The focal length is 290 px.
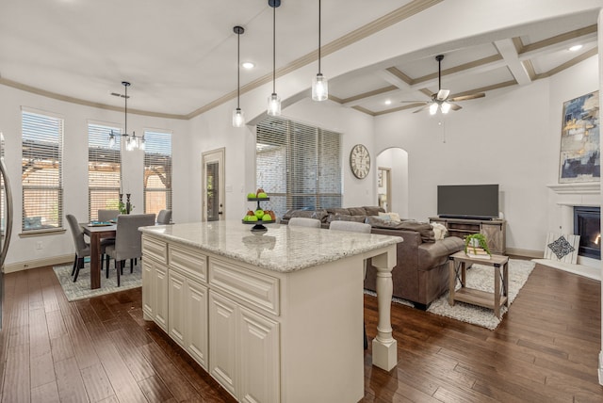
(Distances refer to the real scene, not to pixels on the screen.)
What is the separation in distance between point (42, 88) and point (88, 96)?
61 centimetres

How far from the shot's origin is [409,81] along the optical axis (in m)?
5.21

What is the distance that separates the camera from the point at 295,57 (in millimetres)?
3877

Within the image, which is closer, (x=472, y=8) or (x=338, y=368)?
(x=338, y=368)

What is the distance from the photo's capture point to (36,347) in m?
2.35

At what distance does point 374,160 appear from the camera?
7652mm

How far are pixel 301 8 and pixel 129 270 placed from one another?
177 inches

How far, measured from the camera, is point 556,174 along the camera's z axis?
200 inches

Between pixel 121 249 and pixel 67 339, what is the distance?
1553mm

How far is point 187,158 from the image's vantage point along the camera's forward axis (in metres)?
6.68

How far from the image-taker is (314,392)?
4.82 ft

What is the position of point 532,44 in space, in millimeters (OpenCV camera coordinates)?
(3184, -2160, 3986)

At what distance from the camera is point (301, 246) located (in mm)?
1764

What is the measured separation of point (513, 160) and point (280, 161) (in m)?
4.53

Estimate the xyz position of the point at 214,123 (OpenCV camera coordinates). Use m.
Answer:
(-1.74, -1.55, 5.78)

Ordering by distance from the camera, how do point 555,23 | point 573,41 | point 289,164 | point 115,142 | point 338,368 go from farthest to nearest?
point 289,164 → point 115,142 → point 573,41 → point 555,23 → point 338,368

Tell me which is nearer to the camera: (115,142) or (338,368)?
(338,368)

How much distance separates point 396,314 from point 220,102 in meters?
4.74

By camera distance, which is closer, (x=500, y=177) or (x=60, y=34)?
(x=60, y=34)

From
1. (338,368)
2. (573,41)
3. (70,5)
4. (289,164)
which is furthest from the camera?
(289,164)

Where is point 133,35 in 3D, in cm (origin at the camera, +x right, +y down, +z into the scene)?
(-193, -191, 332)

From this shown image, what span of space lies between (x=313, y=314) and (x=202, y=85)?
4.53 m

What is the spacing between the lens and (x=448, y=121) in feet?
21.3
